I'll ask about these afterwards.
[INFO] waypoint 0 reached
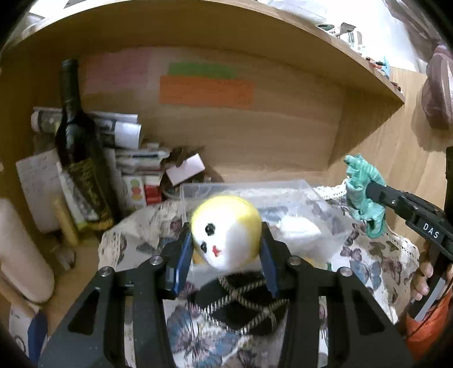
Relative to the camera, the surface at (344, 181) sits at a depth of 0.456 m.
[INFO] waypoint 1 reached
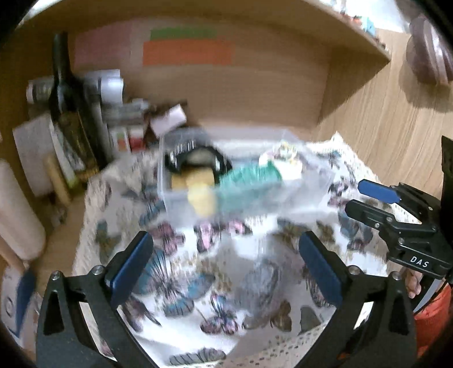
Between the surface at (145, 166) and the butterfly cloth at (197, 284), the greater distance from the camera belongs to the surface at (145, 166).
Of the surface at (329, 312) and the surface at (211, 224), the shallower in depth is the surface at (329, 312).
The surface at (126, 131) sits 0.267 m from the camera.
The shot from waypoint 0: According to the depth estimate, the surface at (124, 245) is 0.233 m from the camera.
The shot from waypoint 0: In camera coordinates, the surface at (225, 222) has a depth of 0.096 m.
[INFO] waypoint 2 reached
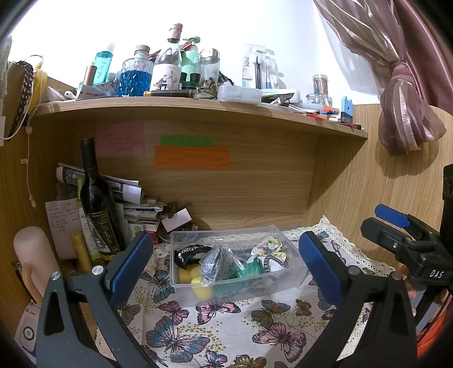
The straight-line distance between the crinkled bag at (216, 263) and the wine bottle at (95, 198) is 0.240 m.
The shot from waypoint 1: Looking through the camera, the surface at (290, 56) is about 0.359 m away.
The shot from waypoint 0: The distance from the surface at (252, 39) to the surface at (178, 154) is 0.246 m.
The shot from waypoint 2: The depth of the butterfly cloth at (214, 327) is 0.217 m.
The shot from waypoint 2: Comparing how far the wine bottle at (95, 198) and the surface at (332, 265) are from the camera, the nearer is the surface at (332, 265).
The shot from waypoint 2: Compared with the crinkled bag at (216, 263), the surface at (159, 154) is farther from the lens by 0.177 m.
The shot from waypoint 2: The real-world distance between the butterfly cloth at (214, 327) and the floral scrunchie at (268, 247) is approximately 0.237 m.
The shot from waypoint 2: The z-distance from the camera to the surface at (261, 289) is 0.282 m.
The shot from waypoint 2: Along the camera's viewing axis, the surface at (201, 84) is 0.320 m out.
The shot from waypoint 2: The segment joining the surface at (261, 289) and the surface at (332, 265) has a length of 0.264 m.
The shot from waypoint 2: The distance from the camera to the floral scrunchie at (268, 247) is 0.404 m.
